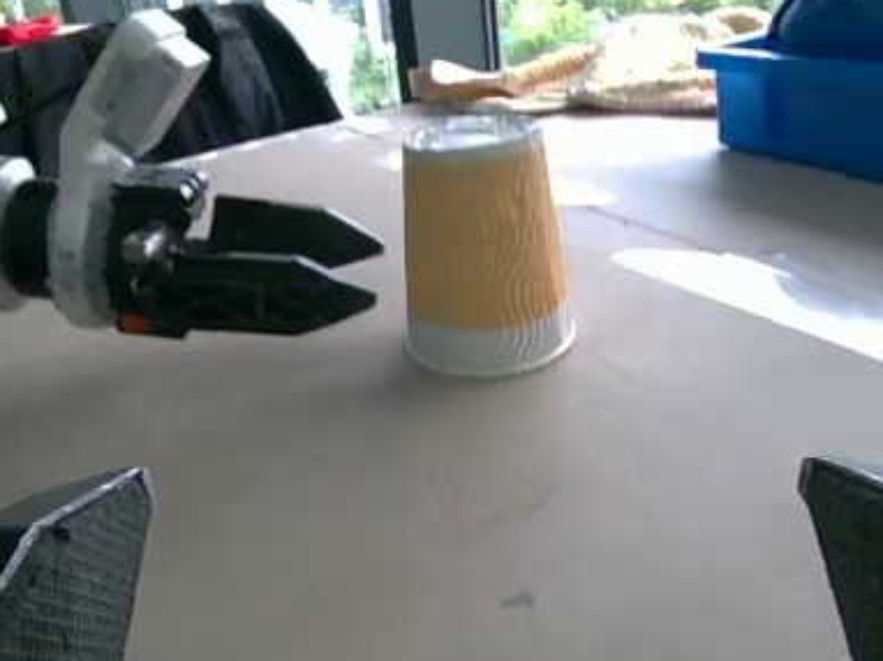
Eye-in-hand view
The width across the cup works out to 0.058 m.
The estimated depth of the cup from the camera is 0.327 m.
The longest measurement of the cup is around 0.097 m.
